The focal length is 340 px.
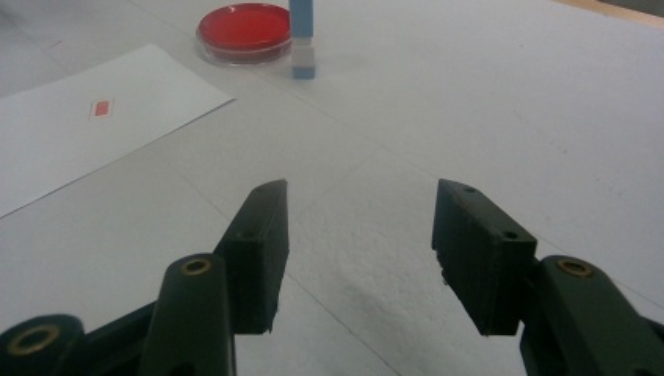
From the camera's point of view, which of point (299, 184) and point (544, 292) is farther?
point (299, 184)

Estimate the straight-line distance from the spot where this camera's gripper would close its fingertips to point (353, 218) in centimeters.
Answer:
5.4

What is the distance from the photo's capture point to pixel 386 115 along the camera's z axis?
0.716 ft

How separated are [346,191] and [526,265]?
11.2 centimetres

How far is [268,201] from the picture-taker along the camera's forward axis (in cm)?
8.8

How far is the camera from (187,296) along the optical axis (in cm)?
5.9

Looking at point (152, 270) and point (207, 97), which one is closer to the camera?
point (152, 270)

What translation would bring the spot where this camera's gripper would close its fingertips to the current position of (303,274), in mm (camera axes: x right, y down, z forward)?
(-21, 31, 34)

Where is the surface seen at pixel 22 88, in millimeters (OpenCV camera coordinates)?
(-210, -67, 230)

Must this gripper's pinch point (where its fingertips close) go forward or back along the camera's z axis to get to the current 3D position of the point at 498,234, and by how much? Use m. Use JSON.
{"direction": "back", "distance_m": 0.042}

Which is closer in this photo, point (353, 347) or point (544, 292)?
point (544, 292)

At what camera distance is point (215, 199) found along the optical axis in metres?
0.171

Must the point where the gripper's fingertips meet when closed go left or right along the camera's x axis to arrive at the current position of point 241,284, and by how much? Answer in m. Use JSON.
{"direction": "left", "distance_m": 0.028}

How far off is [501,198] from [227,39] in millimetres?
216

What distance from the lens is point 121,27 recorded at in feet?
0.958

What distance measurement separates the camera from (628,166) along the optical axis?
0.637ft

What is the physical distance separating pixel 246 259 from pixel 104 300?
105 millimetres

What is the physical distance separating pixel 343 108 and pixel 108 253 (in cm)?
15.1

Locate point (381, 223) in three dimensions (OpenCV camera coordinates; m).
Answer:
(0.024, 0.017, 0.164)

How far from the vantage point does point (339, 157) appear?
193mm

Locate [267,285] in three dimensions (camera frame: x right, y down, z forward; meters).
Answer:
(-0.014, 0.021, 0.072)

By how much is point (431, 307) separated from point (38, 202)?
0.633 feet

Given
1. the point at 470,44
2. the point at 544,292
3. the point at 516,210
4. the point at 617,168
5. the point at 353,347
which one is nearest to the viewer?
the point at 544,292

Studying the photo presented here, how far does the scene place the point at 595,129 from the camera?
0.215 metres

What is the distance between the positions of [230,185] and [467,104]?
0.532ft

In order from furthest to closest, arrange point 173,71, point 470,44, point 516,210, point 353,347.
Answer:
point 470,44 → point 173,71 → point 516,210 → point 353,347

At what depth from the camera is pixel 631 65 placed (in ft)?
0.881
